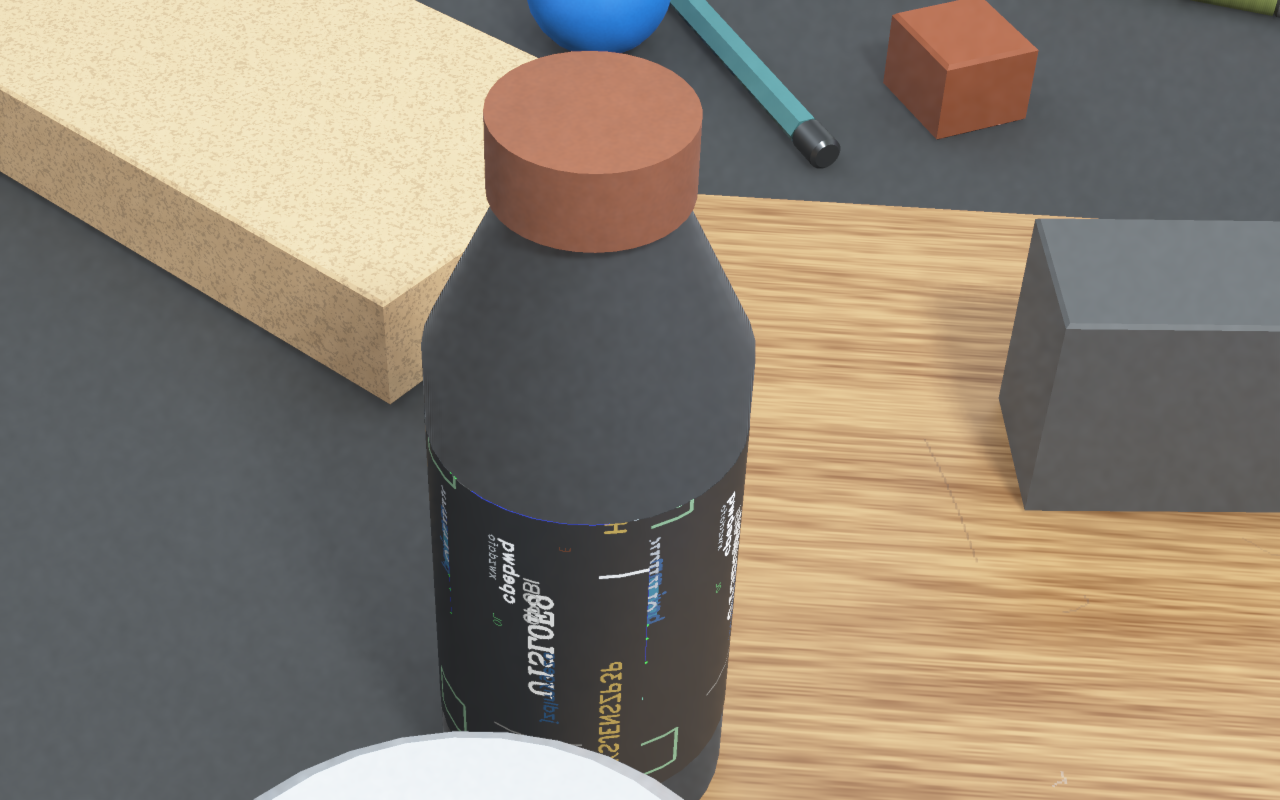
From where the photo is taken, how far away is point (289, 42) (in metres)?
0.479

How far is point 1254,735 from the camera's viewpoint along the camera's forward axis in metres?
0.366

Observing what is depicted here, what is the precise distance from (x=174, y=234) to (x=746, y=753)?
183 millimetres

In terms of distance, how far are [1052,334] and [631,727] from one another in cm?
12.3

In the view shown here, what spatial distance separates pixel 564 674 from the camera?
310mm

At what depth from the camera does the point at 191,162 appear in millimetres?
441

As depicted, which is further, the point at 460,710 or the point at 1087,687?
the point at 1087,687

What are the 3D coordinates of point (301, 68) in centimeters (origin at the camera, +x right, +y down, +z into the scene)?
(-8.1, -7.9, 47.1)

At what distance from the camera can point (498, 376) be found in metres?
0.278

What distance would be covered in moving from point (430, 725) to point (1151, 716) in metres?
0.134

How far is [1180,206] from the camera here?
49.3 cm

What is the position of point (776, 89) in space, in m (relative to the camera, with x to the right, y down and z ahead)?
(0.035, -0.081, 0.512)

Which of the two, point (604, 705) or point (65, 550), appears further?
point (65, 550)

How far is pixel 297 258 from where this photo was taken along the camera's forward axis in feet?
1.371

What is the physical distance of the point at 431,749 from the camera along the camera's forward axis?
0.683 feet

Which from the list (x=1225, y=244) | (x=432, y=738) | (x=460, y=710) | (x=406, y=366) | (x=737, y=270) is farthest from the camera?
(x=737, y=270)

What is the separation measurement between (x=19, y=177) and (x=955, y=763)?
0.269 m

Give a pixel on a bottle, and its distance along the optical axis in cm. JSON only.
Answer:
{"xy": [589, 427], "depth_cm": 27.7}
